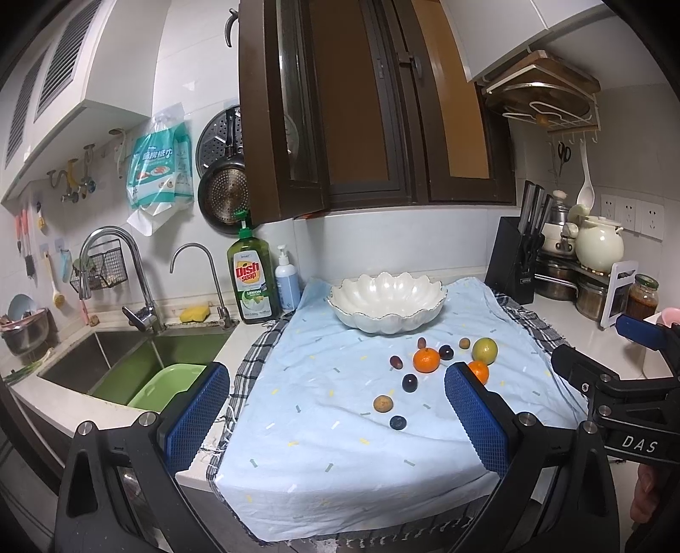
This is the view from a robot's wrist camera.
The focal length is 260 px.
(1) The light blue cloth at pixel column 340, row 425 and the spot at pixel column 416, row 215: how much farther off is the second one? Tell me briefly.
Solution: 382 millimetres more distance.
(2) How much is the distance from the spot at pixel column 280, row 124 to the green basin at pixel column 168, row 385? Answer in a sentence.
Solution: It's about 789 millimetres.
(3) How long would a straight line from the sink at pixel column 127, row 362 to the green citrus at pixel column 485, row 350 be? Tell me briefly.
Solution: Roughly 906 millimetres.
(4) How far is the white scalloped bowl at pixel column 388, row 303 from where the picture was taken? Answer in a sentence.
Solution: It's 696 millimetres away.
